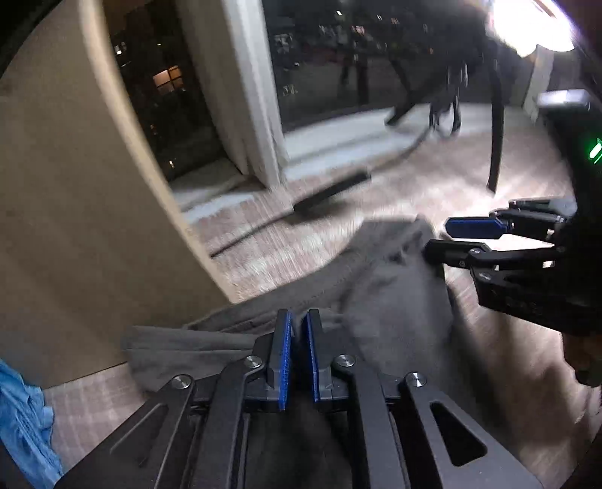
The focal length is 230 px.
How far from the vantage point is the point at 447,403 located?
47mm

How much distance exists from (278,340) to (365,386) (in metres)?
0.041

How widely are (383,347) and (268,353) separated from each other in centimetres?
7.8

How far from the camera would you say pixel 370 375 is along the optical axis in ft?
0.209

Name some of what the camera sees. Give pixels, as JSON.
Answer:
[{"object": "grey garment", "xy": [391, 297]}]

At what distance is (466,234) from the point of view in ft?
0.511

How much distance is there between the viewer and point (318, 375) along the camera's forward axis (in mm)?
67

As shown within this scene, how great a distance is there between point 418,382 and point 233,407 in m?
0.056

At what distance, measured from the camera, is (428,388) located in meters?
0.055

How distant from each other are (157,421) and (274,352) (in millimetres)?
49

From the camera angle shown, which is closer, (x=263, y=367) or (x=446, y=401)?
(x=446, y=401)

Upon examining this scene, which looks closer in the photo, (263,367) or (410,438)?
(410,438)

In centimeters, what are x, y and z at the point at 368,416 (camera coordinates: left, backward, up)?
(-1.8, -4.7, -4.2)

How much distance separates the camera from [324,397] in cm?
5.9

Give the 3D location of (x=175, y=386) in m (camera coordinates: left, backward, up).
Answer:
(0.039, -0.056, -0.041)

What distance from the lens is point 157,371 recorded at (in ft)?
0.374

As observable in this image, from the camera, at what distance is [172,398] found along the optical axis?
0.051 meters
